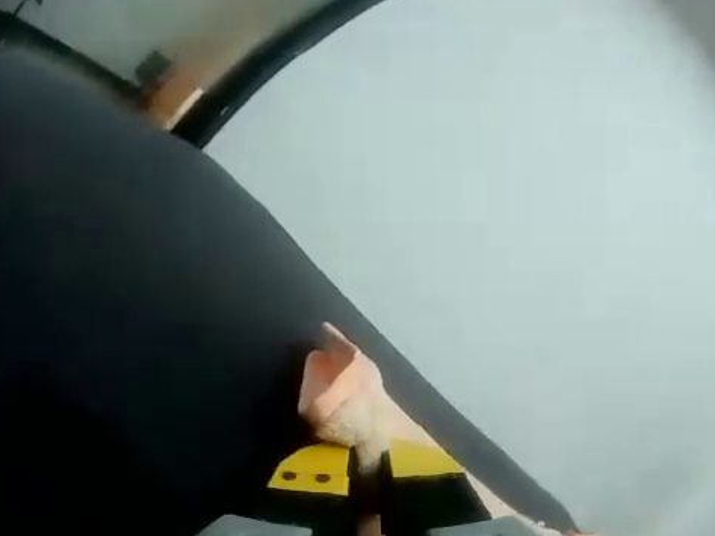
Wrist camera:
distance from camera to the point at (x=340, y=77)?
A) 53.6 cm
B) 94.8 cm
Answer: A
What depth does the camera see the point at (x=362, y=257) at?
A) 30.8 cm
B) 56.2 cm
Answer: B
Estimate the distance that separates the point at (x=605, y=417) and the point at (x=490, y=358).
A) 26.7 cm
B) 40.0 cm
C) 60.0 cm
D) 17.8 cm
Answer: B
